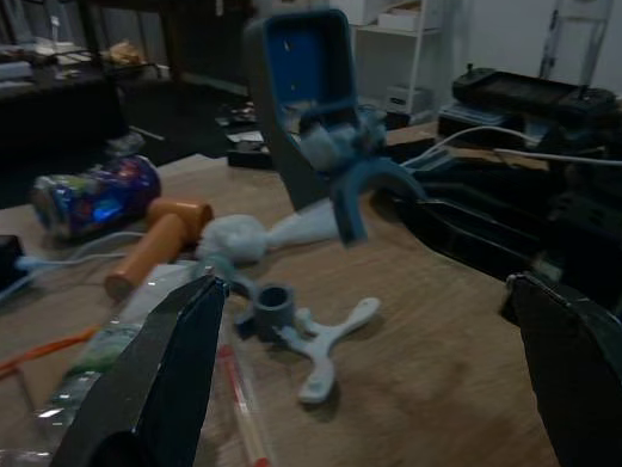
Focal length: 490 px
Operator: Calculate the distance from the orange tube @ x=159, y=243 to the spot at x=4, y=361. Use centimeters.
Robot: 13.5
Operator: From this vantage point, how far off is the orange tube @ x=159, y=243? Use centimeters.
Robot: 41.6
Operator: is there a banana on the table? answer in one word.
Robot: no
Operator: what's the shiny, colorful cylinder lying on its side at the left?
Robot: a drink can
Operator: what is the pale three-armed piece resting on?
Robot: the wooden table
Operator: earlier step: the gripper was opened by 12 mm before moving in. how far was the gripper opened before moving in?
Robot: 12 mm
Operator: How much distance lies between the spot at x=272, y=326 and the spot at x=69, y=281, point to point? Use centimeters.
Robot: 19.3
